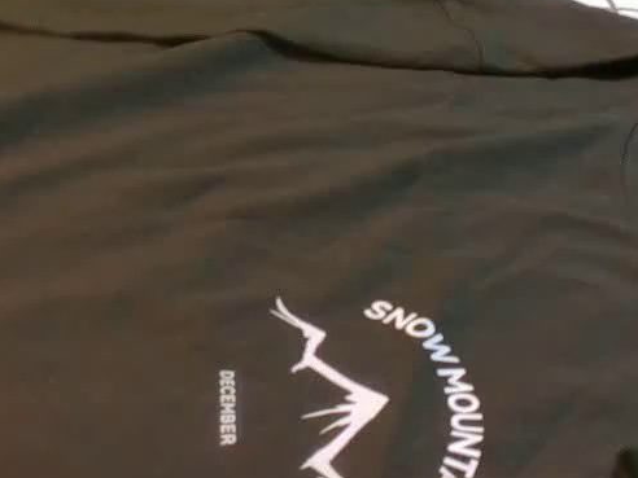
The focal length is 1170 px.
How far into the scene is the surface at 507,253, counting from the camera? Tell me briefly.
Estimated at 39.5 centimeters.
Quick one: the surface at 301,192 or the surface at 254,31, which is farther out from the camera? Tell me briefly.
The surface at 254,31 is the farther one.
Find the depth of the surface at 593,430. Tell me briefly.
Roughly 33.1 centimeters.
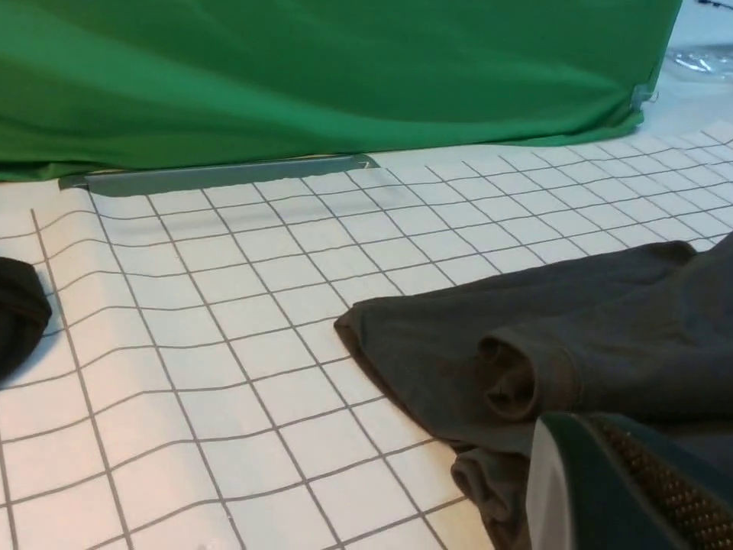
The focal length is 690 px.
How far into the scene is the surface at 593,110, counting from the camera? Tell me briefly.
Estimated at 84.5 centimeters.
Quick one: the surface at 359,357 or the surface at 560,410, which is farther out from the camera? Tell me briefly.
The surface at 359,357 is the farther one.
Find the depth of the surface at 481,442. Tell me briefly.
Roughly 36.9 centimeters.
